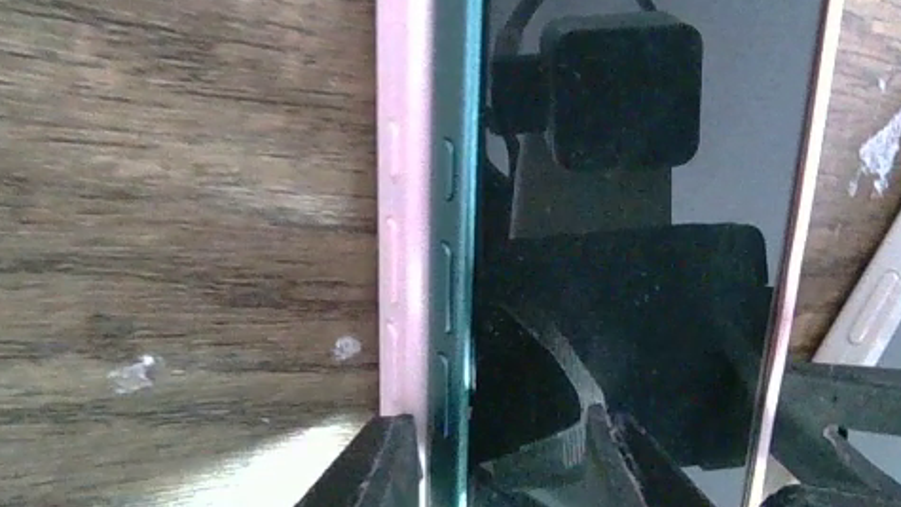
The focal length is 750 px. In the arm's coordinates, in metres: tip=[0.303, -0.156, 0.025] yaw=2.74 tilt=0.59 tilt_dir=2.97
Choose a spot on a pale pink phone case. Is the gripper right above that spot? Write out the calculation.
Pale pink phone case: pixel (399, 105)
Where the gripper would land: (490, 447)
Gap right in the image ≈ -0.007 m
Gap up in the image ≈ 0.045 m
Image right, in the arm's axes = (cos(yaw), sin(yaw)) = (cos(2.74), sin(2.74)) = (-0.920, 0.391)
Image up, in the arm's axes = (-sin(yaw), cos(yaw)) = (-0.391, -0.920)
Move = gap right × image right + gap up × image up = -0.007 × (-0.920, 0.391) + 0.045 × (-0.391, -0.920) = (-0.011, -0.044) m
New position = tip + move = (0.303, -0.156) + (-0.011, -0.044) = (0.292, -0.200) m
Length of the move = √((-0.011)² + (-0.044)²) = 0.045 m
Lined up (within 0.02 m)? 0.045 ≥ 0.02, so no
